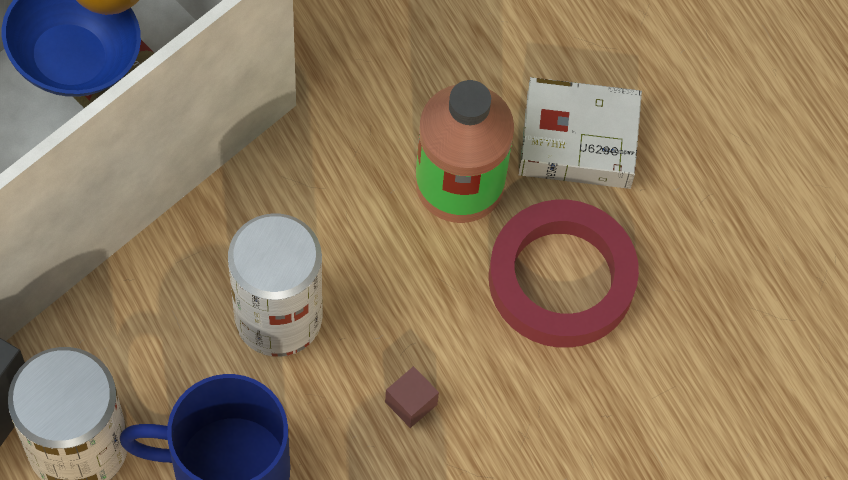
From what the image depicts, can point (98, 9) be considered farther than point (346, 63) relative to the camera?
No

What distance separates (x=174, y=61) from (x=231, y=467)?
0.31m

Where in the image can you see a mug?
[220,432]

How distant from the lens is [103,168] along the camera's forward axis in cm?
154.5

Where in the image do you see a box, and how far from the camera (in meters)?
[580, 133], 1.696 meters

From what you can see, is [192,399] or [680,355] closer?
[192,399]

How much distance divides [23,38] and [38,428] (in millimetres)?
305

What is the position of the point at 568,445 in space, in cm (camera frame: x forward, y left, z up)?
(162.4, -10.7, -15.2)

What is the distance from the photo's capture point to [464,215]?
1680mm

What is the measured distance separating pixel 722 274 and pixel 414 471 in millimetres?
285

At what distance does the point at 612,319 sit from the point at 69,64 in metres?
0.45

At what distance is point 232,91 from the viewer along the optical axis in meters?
1.61

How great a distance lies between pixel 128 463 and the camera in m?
1.60

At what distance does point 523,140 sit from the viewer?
1.69 metres

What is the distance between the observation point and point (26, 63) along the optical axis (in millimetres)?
1613

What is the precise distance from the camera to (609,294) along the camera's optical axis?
5.405 ft

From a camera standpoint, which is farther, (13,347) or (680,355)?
(680,355)

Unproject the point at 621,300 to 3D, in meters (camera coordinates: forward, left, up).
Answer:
(1.646, -0.148, -0.045)

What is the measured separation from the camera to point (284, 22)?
159.4cm
